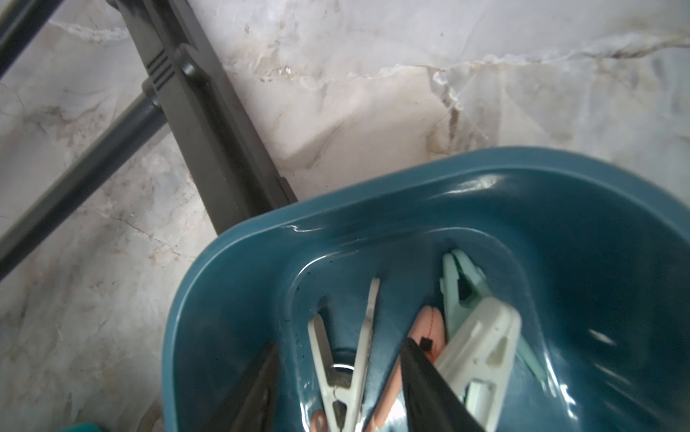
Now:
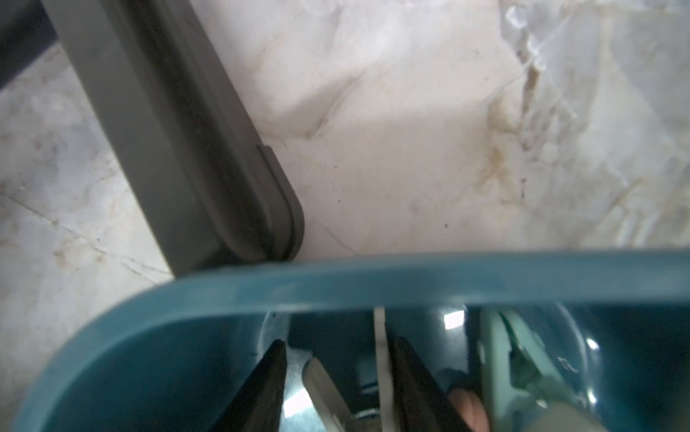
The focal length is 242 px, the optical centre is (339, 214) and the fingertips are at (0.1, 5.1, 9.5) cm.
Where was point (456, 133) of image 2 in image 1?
[406, 156]
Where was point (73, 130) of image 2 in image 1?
[164, 175]
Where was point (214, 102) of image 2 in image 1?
[249, 152]
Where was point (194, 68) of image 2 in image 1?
[238, 134]
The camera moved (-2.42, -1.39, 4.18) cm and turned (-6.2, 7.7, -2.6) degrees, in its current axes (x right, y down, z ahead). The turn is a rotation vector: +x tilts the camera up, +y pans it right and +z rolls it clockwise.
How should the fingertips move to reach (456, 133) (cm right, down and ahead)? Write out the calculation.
Same point in image 1: (406, 156)
Lens distortion: small
Corrected for the turn = (406, 156) rotated by (6.2, -7.7, 2.6) degrees = (377, 132)
Parallax in x = 377 - 456 = -79 px
Pixels from centre = 377 - 339 = 38 px
Depth = (focal length × move right - pixels from centre × move ahead) / parallax = (242 × (-2.42) - 38 × 4.18) / (-79) = (-585.64 - 158.84) / (-79) = -744.48 / (-79) = 9.4 cm
Right of the camera ≈ 4.6 cm
Down from the camera ≈ -2.9 cm
Offset = (right, down, depth) - fingertips = (4.6, -2.9, 9.4) - (0.1, 5.1, 9.5) = (4.5, -8.0, -0.1) cm
Between the fingers? no
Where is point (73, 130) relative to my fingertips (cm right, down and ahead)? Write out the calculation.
Same point in image 1: (164, 175)
Lens distortion: small
Corrected for the turn = (164, 175) rotated by (6.2, -7.7, 2.6) degrees = (106, 131)
Parallax in x = 106 - 73 = 33 px
Pixels from centre = 106 - 339 = -233 px
Depth = (focal length × move right - pixels from centre × move ahead) / parallax = (242 × (-2.42) - (-233) × 4.18) / 33 = (-585.64 - (-973.94)) / 33 = 388.3 / 33 = 11.8 cm
Right of the camera ≈ -13.0 cm
Down from the camera ≈ -3.8 cm
Offset = (right, down, depth) - fingertips = (-13.0, -3.8, 11.8) - (0.1, 5.1, 9.5) = (-13.1, -8.9, 2.3) cm
Between the fingers? no
